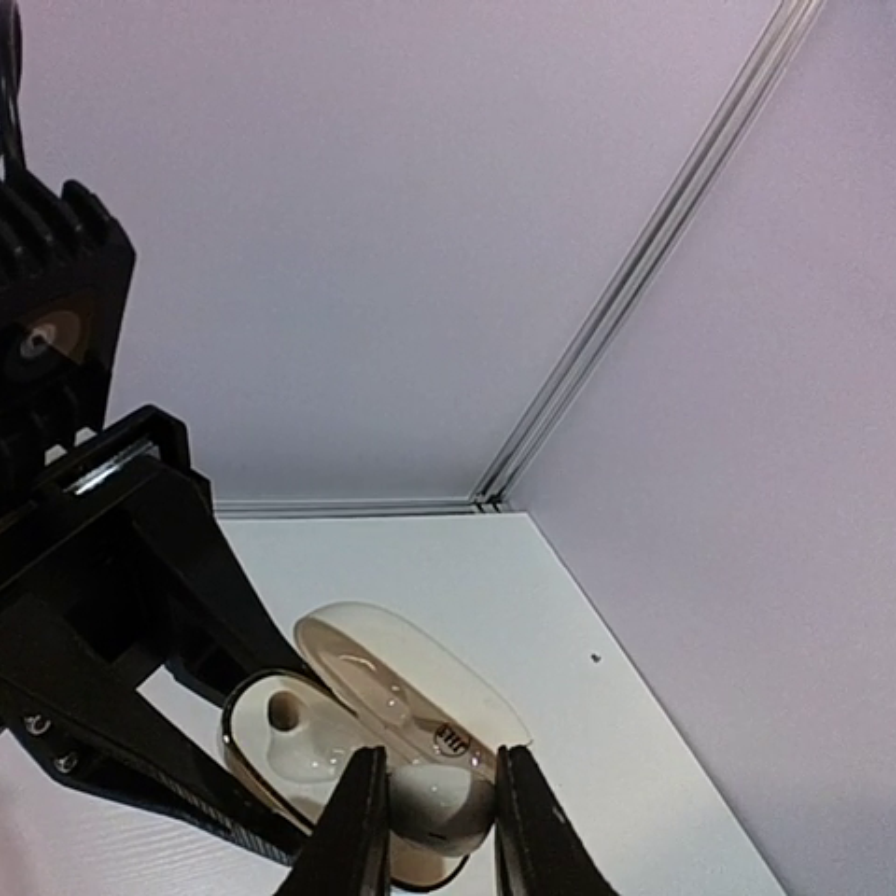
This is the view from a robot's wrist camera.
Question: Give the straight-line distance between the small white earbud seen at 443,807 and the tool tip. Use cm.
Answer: The distance from the fingertips to the small white earbud seen at 443,807 is 1.3 cm.

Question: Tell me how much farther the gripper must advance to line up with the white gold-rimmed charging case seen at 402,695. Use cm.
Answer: The approach-axis offset between the TCP and the white gold-rimmed charging case is 1.9 cm.

